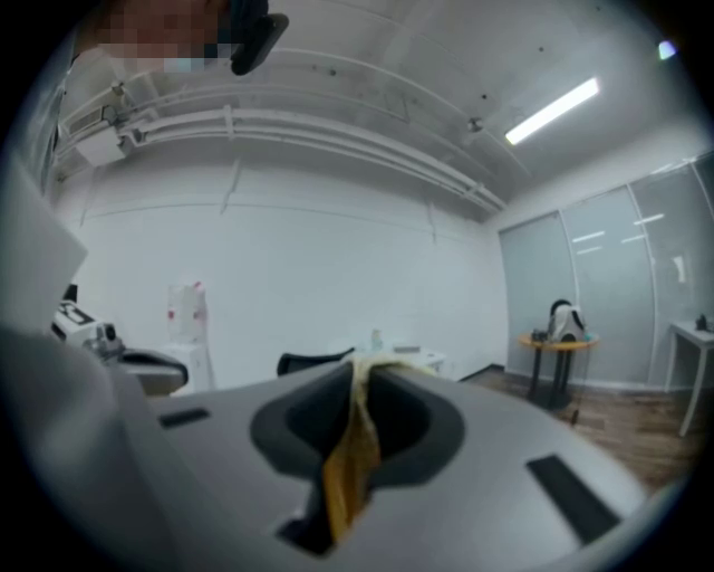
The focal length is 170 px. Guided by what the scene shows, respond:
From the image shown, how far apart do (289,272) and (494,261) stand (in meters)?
3.13

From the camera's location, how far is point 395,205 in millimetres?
2024

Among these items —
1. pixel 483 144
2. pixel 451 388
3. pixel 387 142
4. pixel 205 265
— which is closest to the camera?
pixel 451 388

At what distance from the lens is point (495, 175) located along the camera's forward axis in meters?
2.21

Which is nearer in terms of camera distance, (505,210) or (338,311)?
(338,311)

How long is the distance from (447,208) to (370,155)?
1.55 meters

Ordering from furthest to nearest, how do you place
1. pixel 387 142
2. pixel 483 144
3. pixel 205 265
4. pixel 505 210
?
pixel 505 210 → pixel 483 144 → pixel 387 142 → pixel 205 265

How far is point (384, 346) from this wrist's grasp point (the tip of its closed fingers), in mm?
1626

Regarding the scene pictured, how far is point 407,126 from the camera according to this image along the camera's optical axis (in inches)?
63.22

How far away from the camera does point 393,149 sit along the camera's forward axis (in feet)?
4.90

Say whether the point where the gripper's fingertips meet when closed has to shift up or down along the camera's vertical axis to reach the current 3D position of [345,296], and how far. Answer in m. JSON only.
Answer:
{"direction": "down", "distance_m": 0.105}

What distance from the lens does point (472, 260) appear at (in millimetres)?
2411

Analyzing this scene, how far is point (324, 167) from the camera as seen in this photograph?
5.795 ft

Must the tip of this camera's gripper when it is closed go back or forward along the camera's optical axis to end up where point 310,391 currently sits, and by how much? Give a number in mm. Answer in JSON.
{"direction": "back", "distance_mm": 39}

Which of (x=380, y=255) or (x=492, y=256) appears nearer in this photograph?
(x=380, y=255)

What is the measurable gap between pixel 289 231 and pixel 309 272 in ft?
1.45

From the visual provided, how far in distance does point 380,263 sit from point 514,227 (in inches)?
94.20

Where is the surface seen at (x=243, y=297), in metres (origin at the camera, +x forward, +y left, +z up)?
(1.292, 1.030, -0.153)

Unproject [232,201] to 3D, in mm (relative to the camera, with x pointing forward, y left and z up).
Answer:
(1336, 1278, 780)

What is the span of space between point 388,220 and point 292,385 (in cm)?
204.1

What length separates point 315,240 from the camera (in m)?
1.59

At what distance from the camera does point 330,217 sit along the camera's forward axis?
1.68m

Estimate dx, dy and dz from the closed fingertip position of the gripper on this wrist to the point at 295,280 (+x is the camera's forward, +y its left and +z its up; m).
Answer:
(1.366, 0.598, 0.047)

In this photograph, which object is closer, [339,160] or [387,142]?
[387,142]

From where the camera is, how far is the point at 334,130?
1.28 m

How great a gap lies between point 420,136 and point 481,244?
203.2 centimetres

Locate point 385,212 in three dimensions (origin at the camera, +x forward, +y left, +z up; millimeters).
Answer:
(1946, -292, 819)
